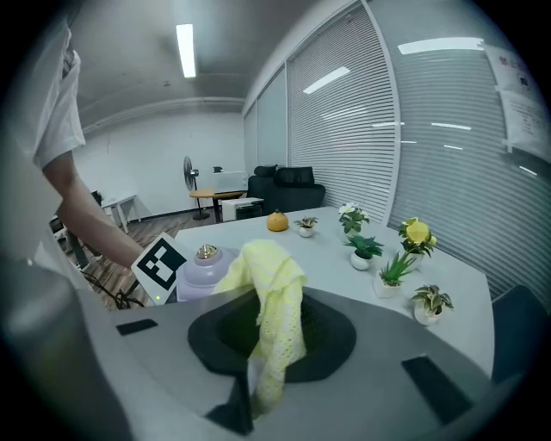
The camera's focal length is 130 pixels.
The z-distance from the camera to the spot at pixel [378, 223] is 0.63 metres.
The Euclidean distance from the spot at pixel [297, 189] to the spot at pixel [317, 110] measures 0.72 metres.
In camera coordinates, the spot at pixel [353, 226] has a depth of 0.40 metres.
